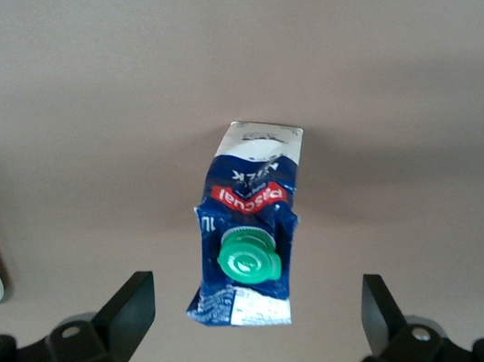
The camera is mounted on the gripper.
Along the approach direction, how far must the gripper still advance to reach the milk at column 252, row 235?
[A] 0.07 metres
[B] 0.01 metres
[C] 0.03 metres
C
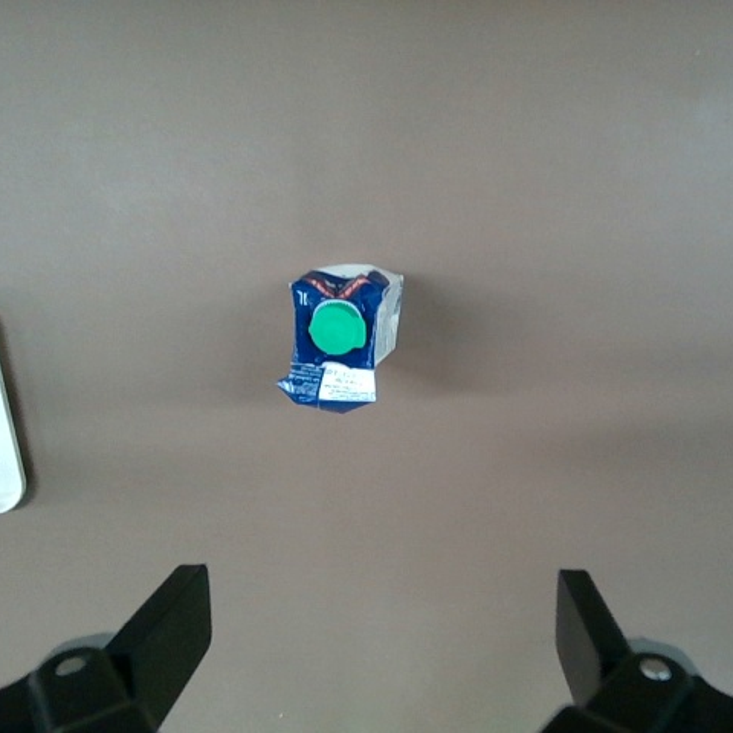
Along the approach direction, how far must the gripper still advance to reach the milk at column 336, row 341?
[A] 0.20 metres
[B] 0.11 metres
A
